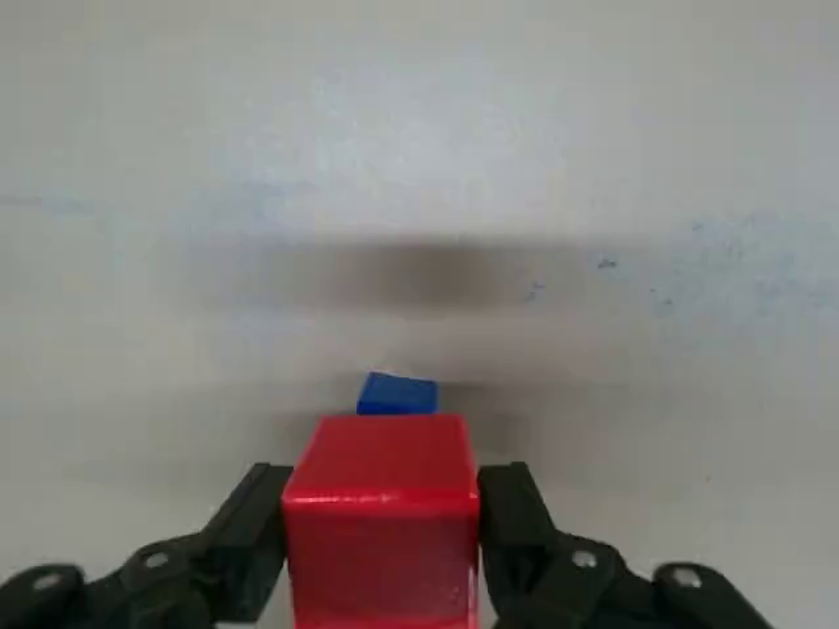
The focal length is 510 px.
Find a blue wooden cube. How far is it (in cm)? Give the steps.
Pixel: (396, 393)
Endpoints: (359, 393), (439, 393)
Size in pixels = 439 − 359 = 80 px
Actual size ≈ 3.3 cm
Distance from the camera = focal length × actual size ÷ size in pixels = 510 × 3.3 ÷ 80 = 21.0 cm
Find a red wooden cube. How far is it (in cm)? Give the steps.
Pixel: (383, 530)
Endpoints: (286, 521), (477, 521)
Size in pixels = 477 − 286 = 191 px
Actual size ≈ 4.4 cm
Distance from the camera = focal length × actual size ÷ size in pixels = 510 × 4.4 ÷ 191 = 11.7 cm
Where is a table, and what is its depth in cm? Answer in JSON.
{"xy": [420, 157], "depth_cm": 20.5}
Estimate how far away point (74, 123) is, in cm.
20.4
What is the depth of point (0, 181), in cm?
20.9
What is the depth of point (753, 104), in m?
0.200
